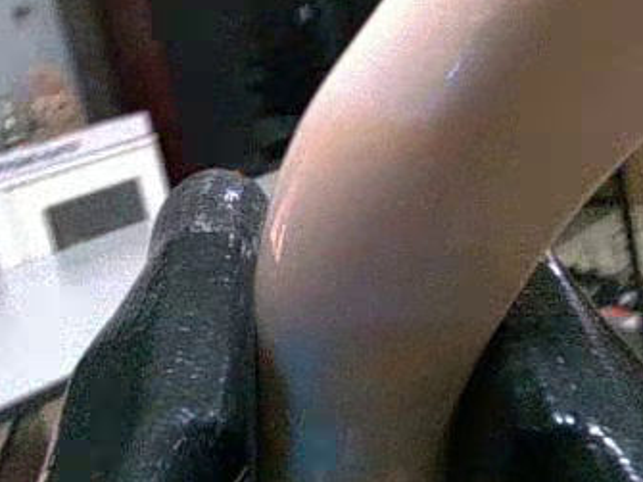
- estimated depth of point (427, 294) (m): 0.06
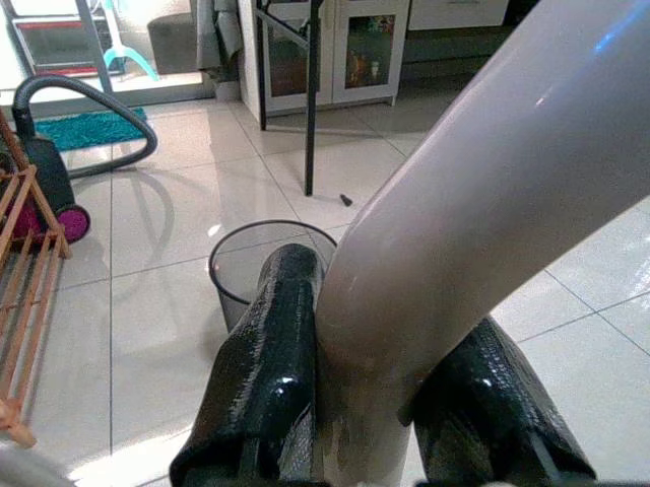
- estimated depth of point (23, 395) (m): 0.74
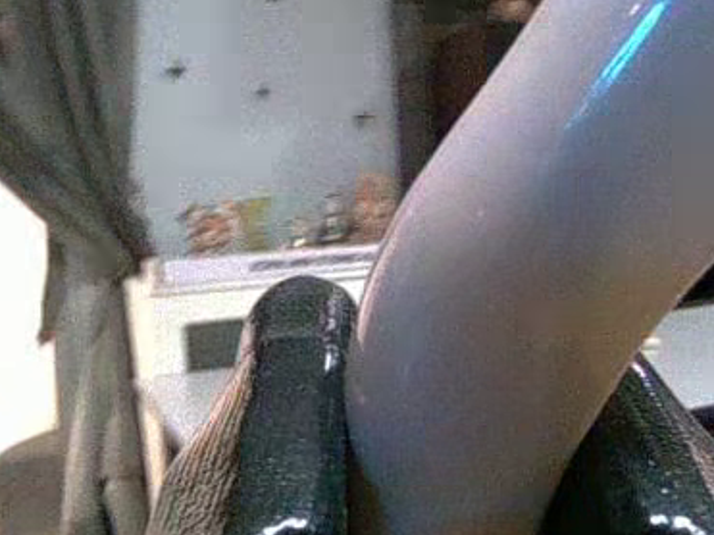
- estimated depth of point (378, 491) (m): 0.07
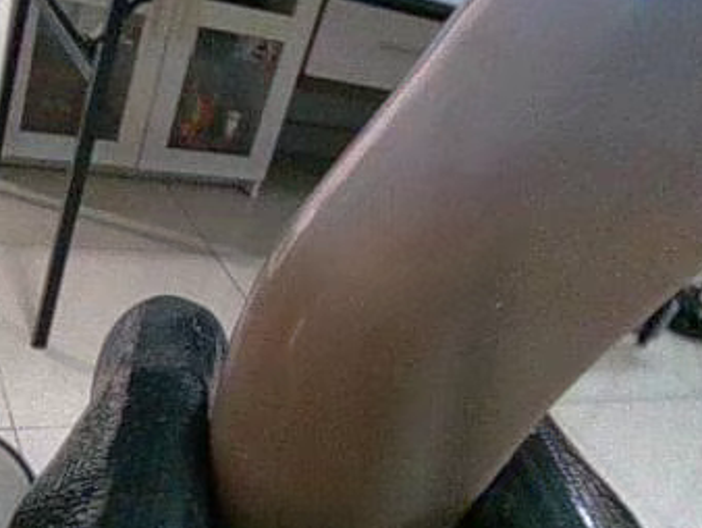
- estimated depth of point (175, 418) (m): 0.06
